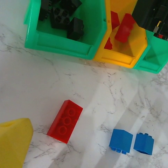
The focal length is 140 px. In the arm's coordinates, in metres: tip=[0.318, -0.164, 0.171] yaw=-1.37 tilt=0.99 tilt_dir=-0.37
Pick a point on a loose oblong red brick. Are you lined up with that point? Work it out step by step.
Loose oblong red brick: at (65, 120)
Where the gripper would land, going straight down: (37, 122)
Gap right in the image ≈ 0.038 m
Gap up in the image ≈ 0.002 m
Image right, in the arm's axes = (cos(yaw), sin(yaw)) = (cos(-1.37), sin(-1.37)) = (0.199, -0.980)
Image up, in the arm's axes = (-sin(yaw), cos(yaw)) = (0.980, 0.199)
Move = gap right × image right + gap up × image up = 0.038 × (0.199, -0.980) + 0.002 × (0.980, 0.199) = (0.010, -0.037) m
New position = tip + move = (0.318, -0.164) + (0.010, -0.037) = (0.328, -0.201) m
Distance to move = √(0.010² + (-0.037)²) = 0.038 m
Lined up (within 0.02 m)? 0.038 ≥ 0.02, so no
